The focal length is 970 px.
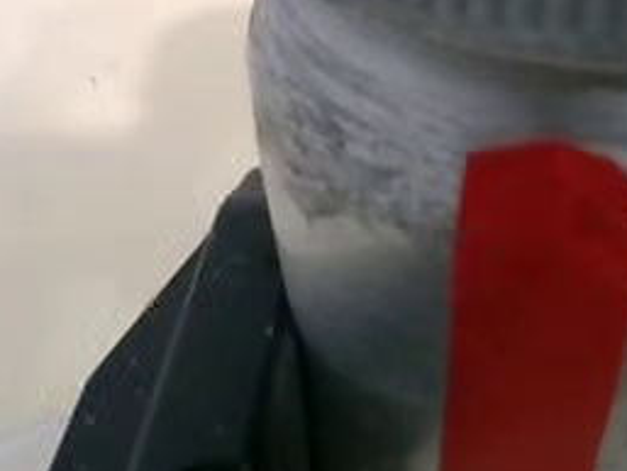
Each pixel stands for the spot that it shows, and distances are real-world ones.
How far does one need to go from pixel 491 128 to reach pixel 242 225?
0.090 ft

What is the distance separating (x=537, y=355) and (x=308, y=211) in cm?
1.6

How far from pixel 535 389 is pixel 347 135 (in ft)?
0.060

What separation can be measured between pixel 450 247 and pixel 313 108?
0.45 inches

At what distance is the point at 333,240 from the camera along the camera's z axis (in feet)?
0.196

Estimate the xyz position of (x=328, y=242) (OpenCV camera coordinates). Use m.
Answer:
(0.001, 0.000, 0.060)

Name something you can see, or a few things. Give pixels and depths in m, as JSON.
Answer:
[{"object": "jar", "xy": [537, 335], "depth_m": 0.055}]

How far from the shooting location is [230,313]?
68 mm

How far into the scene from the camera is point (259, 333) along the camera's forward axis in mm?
67

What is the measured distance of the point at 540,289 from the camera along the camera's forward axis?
0.054 meters

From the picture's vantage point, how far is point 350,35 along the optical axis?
54mm

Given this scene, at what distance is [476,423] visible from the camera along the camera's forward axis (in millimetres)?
59

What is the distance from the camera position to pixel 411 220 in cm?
5.6

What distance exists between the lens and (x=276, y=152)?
6.1 cm

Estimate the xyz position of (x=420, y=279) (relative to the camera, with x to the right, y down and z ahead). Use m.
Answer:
(0.006, 0.003, 0.057)
